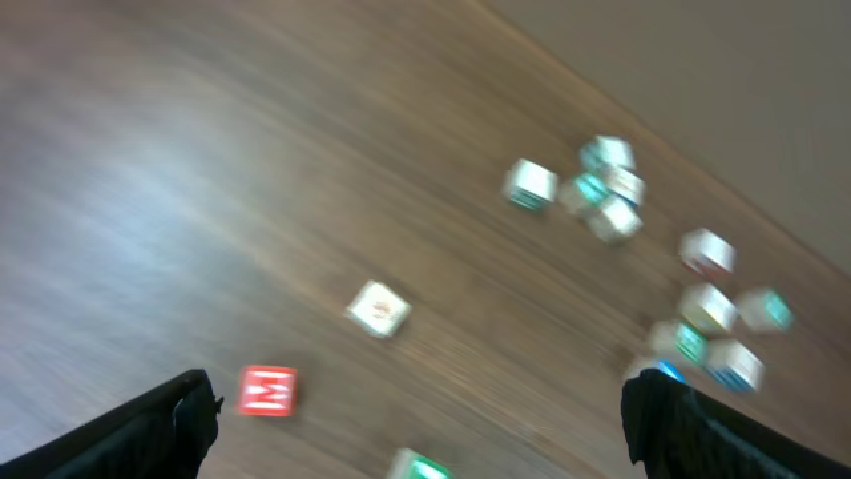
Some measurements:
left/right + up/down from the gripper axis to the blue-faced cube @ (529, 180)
94 mm right, 53 mm down.

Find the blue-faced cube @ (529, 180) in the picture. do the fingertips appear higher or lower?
Lower.

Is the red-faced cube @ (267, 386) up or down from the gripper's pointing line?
Down.

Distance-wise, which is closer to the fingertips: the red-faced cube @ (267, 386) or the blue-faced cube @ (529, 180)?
The red-faced cube.

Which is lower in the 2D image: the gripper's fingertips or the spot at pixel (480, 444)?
The spot at pixel (480, 444).

